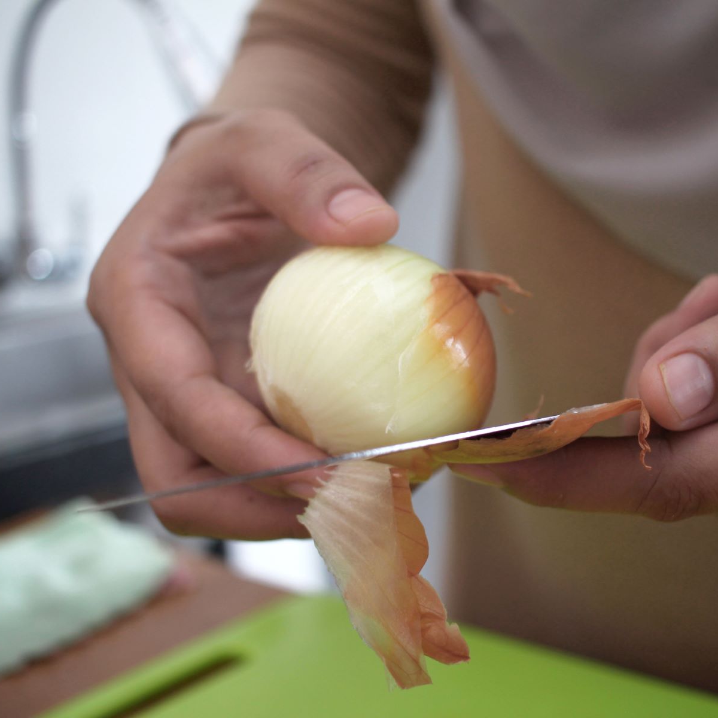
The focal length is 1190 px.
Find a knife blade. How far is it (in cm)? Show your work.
Pixel: (320, 463)
Edges: (81, 508), (556, 414)
Size in pixels = sqrt((556 - 81)^2 + (508 - 414)^2) = 484 px
Physical size ≈ 14.2 cm
Distance = focal length * physical size / size in pixels = 1190 * 14.2 / 484 = 34.9 cm
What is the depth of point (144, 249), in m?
0.446
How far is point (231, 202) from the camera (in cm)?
46.4
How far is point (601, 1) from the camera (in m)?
0.500
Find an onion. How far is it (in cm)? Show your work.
Pixel: (383, 394)
Edges: (367, 249), (418, 685)
Size in pixels = sqrt((418 - 367)^2 + (685 - 249)^2) = 439 px
Physical size ≈ 13.7 cm
Distance = focal length * physical size / size in pixels = 1190 * 13.7 / 439 = 37.1 cm
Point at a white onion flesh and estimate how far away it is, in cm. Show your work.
Pixel: (371, 349)
Edges: (252, 329), (493, 368)
Size in pixels = sqrt((493 - 252)^2 + (368 - 329)^2) = 244 px
Physical size ≈ 7.7 cm
Distance = focal length * physical size / size in pixels = 1190 * 7.7 / 244 = 37.6 cm
